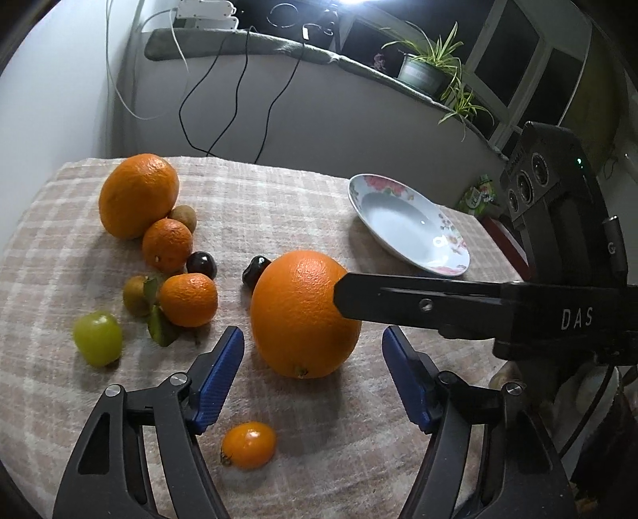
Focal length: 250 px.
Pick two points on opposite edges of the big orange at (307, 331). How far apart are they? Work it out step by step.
Actual size ~ 6.9 cm
Edge pixels: (285, 254), (320, 376)
Size in the image = sqrt((320 - 285)**2 + (376 - 254)**2) = 127 px
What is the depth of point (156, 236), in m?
0.143
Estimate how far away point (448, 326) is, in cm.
6.8
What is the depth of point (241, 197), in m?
0.246
